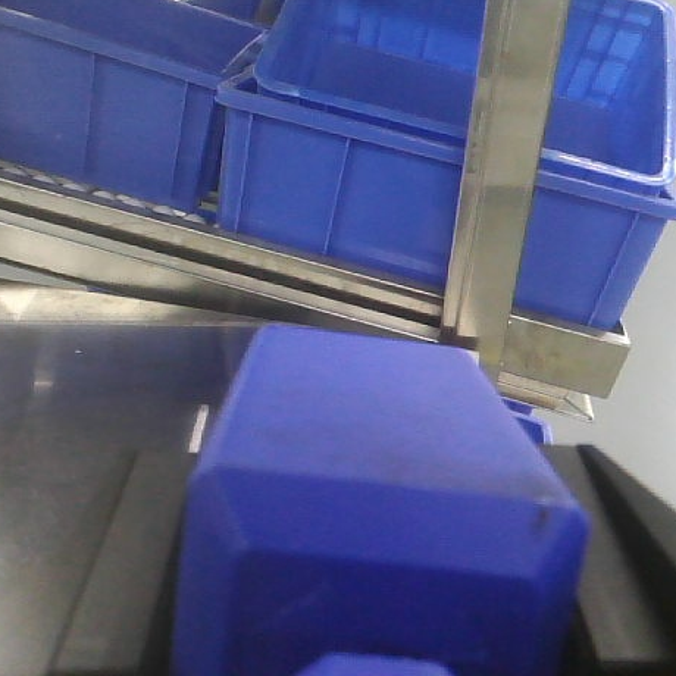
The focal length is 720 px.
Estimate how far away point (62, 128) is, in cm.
79.9
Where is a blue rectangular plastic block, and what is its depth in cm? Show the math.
Pixel: (375, 513)
Endpoints: (189, 497), (585, 533)
Apparent size = √((585 - 189)² + (533 - 497)²) = 398 px
True size ≈ 4.2 cm
Distance = focal length × true size / apparent size = 720 × 4.2 / 398 = 7.6 cm
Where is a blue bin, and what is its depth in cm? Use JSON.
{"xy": [359, 191], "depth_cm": 73.1}
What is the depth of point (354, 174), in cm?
72.4
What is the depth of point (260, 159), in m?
0.736
